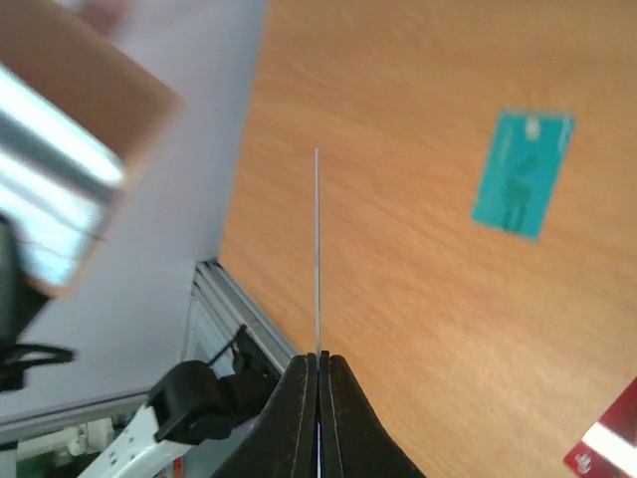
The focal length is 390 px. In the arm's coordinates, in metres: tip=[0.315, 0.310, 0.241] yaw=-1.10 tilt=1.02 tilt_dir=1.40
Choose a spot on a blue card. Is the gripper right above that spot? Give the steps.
Blue card: pixel (530, 146)
Going straight down, the gripper lands at: (618, 312)
Offset right in the picture ≈ -0.044 m
Offset up in the picture ≈ 0.112 m
Picture right, in the arm's axes = (cos(yaw), sin(yaw)) = (cos(-1.10), sin(-1.10)) = (0.454, -0.891)
Picture up, in the arm's axes = (-sin(yaw), cos(yaw)) = (0.891, 0.454)
Move = offset right × picture right + offset up × picture up = -0.044 × (0.454, -0.891) + 0.112 × (0.891, 0.454) = (0.080, 0.090) m
New position = tip + move = (0.315, 0.310) + (0.080, 0.090) = (0.395, 0.400) m
Distance to move = √(0.080² + 0.090²) = 0.120 m
Lined up (within 0.02 m)? 0.120 ≥ 0.02, so no
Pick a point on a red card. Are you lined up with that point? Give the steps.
Red card: pixel (604, 453)
Going straight down, the gripper lands at: (618, 312)
Offset right in the picture ≈ -0.013 m
Offset up in the picture ≈ -0.087 m
Picture right, in the arm's axes = (cos(yaw), sin(yaw)) = (cos(-1.10), sin(-1.10)) = (0.454, -0.891)
Picture up, in the arm's axes = (-sin(yaw), cos(yaw)) = (0.891, 0.454)
Move = offset right × picture right + offset up × picture up = -0.013 × (0.454, -0.891) + (-0.087) × (0.891, 0.454) = (-0.083, -0.028) m
New position = tip + move = (0.315, 0.310) + (-0.083, -0.028) = (0.232, 0.282) m
Distance to move = √((-0.083)² + (-0.028)²) = 0.088 m
Lined up (within 0.02 m)? 0.088 ≥ 0.02, so no
